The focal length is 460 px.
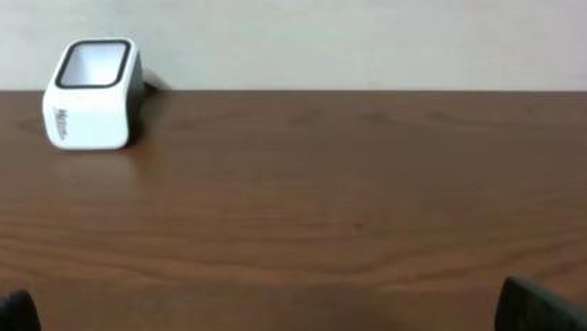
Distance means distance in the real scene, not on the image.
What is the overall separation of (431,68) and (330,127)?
168mm

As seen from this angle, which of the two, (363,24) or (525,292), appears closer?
(525,292)

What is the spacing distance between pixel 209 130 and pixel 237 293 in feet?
0.801

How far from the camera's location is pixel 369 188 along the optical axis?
1.386 ft

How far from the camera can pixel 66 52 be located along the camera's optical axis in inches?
18.95

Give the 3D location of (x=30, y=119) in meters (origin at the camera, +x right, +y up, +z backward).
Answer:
(-0.323, 0.057, -0.535)

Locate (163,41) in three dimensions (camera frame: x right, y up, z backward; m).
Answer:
(-0.165, 0.157, -0.567)

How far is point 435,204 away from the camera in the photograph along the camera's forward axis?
404mm

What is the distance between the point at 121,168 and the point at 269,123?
6.86 inches

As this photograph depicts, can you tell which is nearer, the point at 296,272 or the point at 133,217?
the point at 296,272

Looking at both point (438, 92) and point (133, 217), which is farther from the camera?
point (438, 92)

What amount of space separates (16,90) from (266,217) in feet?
1.476

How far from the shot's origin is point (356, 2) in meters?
0.544

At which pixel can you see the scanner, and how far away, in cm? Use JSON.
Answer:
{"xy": [95, 95], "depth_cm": 43.8}

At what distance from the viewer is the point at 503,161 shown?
466 millimetres

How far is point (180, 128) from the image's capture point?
0.517 metres

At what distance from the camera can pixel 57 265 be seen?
0.332 m

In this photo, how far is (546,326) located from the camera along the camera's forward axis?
84 mm
